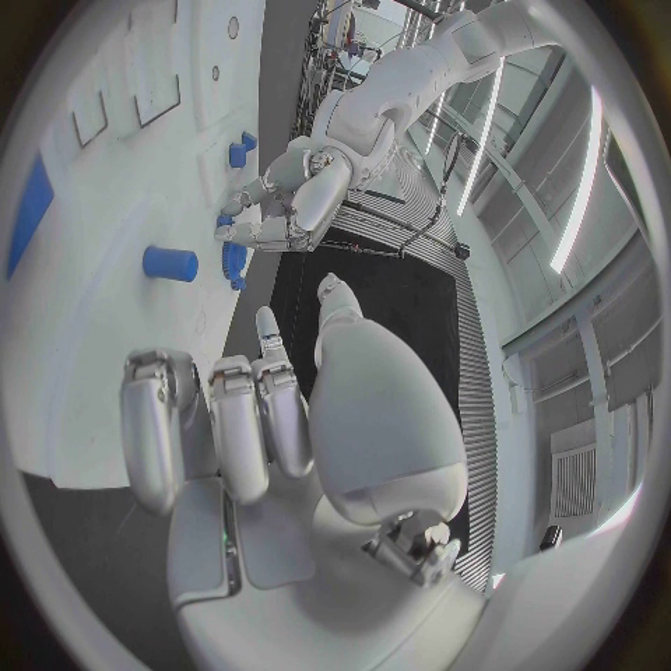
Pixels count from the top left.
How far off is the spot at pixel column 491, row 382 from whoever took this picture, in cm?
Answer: 133.5 cm
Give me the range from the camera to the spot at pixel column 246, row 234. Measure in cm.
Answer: 18.3 cm
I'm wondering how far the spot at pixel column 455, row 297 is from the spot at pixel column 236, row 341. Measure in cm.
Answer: 164.8 cm
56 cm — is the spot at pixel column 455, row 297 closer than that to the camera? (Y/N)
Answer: N
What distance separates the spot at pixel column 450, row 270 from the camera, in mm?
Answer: 1553 mm
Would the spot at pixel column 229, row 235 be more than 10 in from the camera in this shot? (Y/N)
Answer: N
